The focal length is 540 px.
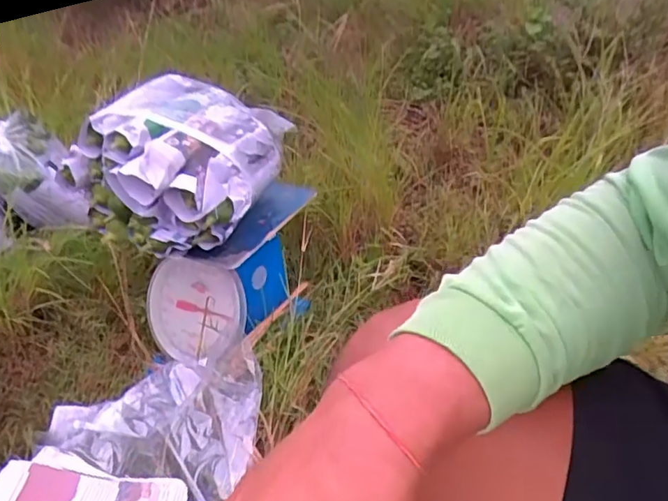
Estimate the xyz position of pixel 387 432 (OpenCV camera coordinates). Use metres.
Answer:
(0.023, 0.076, 0.225)

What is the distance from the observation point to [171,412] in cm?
76.0

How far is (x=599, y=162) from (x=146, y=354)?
1.011 metres

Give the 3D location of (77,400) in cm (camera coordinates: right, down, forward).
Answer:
(-41.9, 24.6, 87.7)

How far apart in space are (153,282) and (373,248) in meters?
0.411

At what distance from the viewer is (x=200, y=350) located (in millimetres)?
889

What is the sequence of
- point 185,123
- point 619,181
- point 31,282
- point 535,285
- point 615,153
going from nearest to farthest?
1. point 535,285
2. point 619,181
3. point 185,123
4. point 31,282
5. point 615,153

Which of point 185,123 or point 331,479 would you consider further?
point 185,123

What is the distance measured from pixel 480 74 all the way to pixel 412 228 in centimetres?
58.3

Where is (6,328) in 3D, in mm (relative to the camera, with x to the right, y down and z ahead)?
(-593, 141, 974)

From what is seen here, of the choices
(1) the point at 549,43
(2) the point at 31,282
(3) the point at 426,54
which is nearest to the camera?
(2) the point at 31,282

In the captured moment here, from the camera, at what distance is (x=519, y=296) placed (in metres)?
0.274

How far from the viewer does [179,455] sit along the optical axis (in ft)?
2.407

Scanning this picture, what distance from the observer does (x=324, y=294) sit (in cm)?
100.0

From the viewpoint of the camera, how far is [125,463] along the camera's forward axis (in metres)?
0.752

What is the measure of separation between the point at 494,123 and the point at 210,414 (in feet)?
3.506

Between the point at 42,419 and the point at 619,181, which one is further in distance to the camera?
the point at 42,419

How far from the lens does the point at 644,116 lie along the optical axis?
3.793 ft

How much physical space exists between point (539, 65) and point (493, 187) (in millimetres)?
626

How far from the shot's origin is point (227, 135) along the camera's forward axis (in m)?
0.746

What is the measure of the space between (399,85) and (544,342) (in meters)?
1.572

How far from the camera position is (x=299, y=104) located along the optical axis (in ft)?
4.941

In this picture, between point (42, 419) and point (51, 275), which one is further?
point (51, 275)
